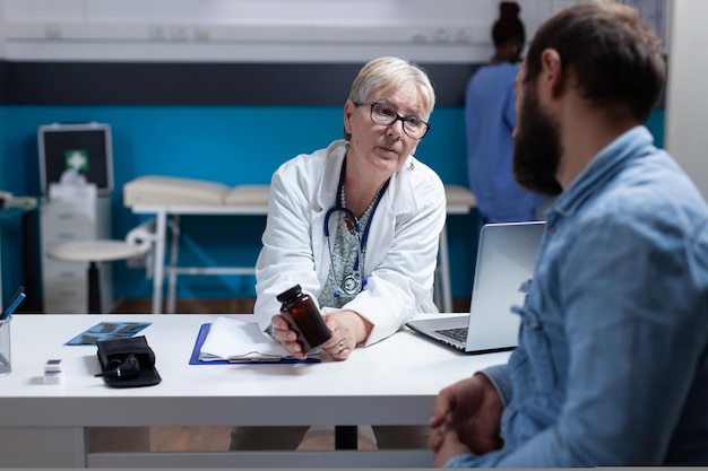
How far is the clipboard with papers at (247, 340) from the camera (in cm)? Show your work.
Edge pixels: (191, 357), (320, 356)
True size ≈ 25.2 cm
Apparent size = √((320 - 191)² + (357 - 356)²) = 129 px
Focal length ≈ 840 px
Depth = focal length · true size / apparent size = 840 · 25.2 / 129 = 164.1 cm
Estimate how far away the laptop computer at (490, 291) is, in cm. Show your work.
Edge pixels: (490, 223), (459, 351)
True size ≈ 24.3 cm
Apparent size = √((490 - 459)² + (351 - 223)²) = 132 px
Depth = focal length · true size / apparent size = 840 · 24.3 / 132 = 154.6 cm
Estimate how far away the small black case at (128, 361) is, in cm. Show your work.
Edge pixels: (95, 376), (160, 376)
True size ≈ 11.8 cm
Apparent size = 160 - 95 = 65 px
Depth = focal length · true size / apparent size = 840 · 11.8 / 65 = 152.5 cm
